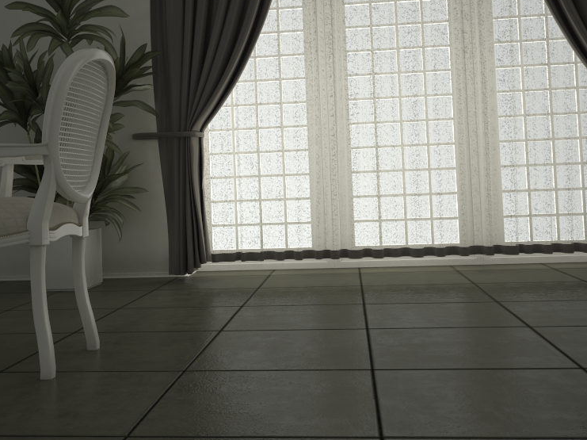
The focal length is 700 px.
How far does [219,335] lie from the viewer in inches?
109

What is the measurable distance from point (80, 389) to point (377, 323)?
128 centimetres

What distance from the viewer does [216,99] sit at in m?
4.36

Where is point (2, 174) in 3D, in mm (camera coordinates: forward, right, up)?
(2661, -1127, 176)

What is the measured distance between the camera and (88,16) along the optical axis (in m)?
3.85

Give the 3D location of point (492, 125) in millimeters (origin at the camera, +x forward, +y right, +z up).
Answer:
(4518, 1277, 608)

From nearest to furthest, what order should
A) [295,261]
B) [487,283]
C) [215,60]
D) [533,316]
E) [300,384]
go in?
1. [300,384]
2. [533,316]
3. [487,283]
4. [215,60]
5. [295,261]

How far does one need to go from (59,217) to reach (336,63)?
2.63m

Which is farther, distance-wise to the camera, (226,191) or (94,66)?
(226,191)

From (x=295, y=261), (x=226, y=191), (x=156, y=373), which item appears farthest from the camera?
(x=295, y=261)

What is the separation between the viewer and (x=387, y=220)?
4577 millimetres

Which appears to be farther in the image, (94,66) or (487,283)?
(487,283)

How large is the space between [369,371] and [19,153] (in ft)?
4.14

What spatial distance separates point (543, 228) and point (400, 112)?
114 cm

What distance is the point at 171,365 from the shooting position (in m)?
2.31

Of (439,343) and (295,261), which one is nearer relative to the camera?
(439,343)

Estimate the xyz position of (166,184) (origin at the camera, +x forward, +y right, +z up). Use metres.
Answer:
(4.55, -0.83, 0.23)

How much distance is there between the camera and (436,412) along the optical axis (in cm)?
178

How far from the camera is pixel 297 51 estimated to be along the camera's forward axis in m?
4.52

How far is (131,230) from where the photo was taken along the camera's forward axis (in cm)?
474

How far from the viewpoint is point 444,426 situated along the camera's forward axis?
5.52 feet

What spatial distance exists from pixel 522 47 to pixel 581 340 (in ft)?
8.17

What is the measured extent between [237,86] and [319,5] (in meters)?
0.77
